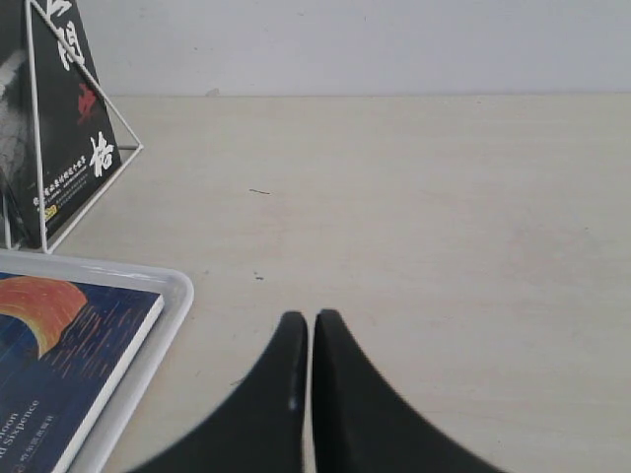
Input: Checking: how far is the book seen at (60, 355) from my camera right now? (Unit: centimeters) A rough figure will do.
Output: 29 centimeters.
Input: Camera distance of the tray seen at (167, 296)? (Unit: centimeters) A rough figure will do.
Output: 35 centimeters.
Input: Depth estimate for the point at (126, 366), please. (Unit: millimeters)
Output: 292 millimeters.
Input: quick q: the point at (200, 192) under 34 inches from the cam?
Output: Yes.
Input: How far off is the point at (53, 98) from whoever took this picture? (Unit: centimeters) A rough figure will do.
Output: 42 centimeters.
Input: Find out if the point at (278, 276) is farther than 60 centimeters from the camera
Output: No.
